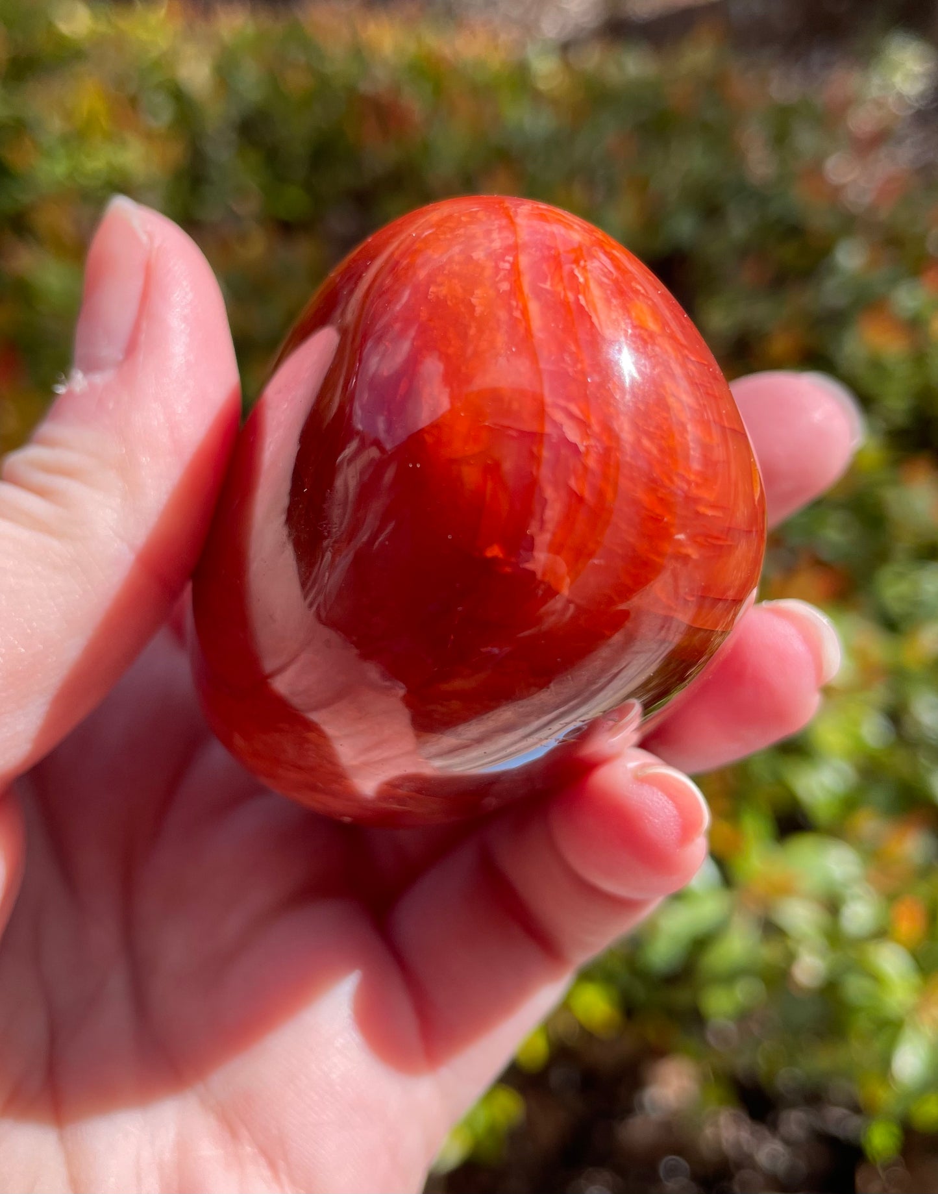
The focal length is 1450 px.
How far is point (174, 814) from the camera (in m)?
0.190
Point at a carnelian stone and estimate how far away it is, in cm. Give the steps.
Location: (472, 517)
Endpoints: (309, 804), (624, 250)
Size in the image = sqrt((624 - 309)**2 + (804 - 250)**2) = 637 px
Physical size ~ 6.0 cm
Distance from the camera = focal length * physical size / size in the image = 1450 * 6.0 / 637 = 13.7 cm
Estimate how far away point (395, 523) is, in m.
0.133
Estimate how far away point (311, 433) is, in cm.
13.9
